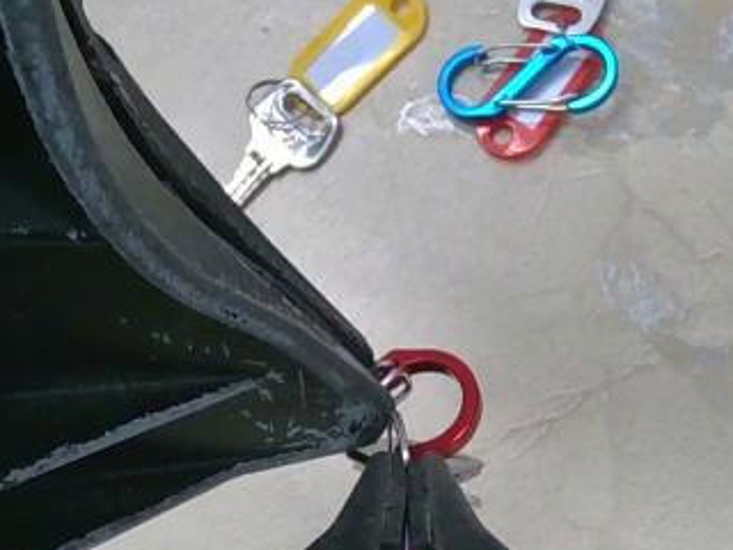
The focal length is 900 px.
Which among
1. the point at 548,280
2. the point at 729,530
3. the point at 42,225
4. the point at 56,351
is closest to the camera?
the point at 42,225

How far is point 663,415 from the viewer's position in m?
0.240

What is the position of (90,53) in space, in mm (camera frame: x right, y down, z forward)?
(-30, -24, 103)

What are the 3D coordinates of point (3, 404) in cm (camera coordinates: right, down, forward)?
(-4.5, 1.6, 11.2)

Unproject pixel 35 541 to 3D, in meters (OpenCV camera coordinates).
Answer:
(-0.046, 0.037, 0.123)

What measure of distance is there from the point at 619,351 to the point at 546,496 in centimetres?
4.5

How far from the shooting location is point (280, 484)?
0.839ft

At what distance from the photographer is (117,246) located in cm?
8.8

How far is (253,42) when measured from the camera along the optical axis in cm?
28.9

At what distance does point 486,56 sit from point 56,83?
0.216m

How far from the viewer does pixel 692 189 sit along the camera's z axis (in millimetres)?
252

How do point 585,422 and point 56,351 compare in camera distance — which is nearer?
point 56,351

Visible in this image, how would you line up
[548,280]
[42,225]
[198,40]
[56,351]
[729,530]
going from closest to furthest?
[42,225], [56,351], [729,530], [548,280], [198,40]

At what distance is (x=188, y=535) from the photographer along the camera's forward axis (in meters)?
0.257

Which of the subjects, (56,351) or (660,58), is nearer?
(56,351)

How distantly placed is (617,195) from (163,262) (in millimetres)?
187

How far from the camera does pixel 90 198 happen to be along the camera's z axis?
0.081 m

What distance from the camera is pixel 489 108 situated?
0.262 meters

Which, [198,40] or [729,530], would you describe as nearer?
[729,530]

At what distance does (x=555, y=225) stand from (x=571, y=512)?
3.18 inches

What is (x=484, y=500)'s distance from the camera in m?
0.244

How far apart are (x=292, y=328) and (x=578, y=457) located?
0.142 metres

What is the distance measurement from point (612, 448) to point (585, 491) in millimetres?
14
